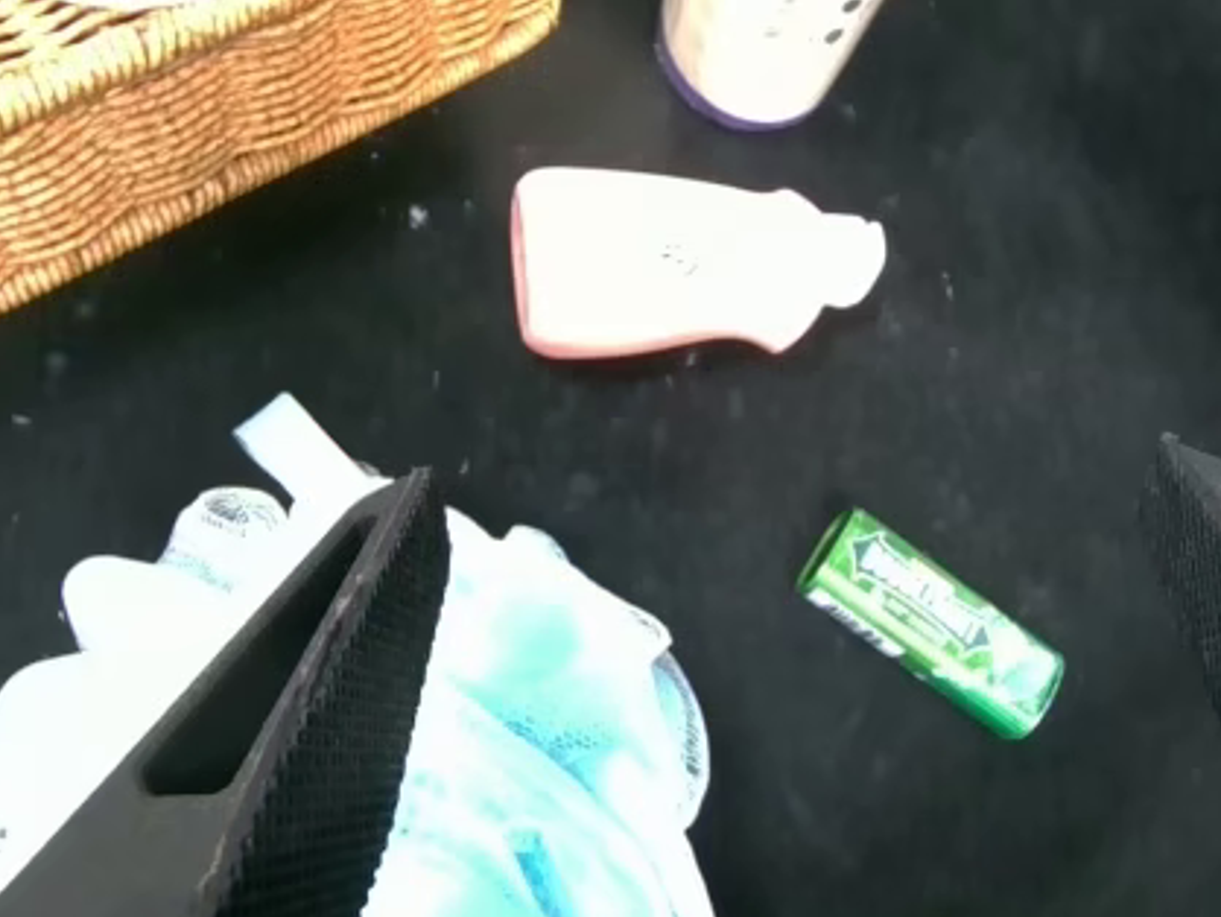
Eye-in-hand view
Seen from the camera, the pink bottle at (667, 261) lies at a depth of twenty-seven centimetres.
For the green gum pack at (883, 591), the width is three centimetres.
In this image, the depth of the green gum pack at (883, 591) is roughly twenty-seven centimetres.
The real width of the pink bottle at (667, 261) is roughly five centimetres.
